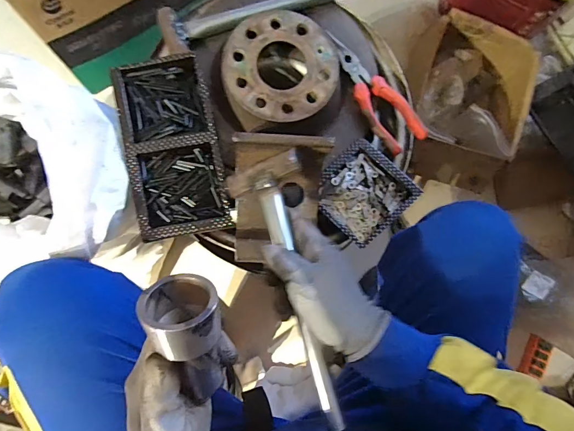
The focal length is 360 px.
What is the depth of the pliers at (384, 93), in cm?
50.1
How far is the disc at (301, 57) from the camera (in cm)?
46.6
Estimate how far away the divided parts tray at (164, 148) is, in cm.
45.8
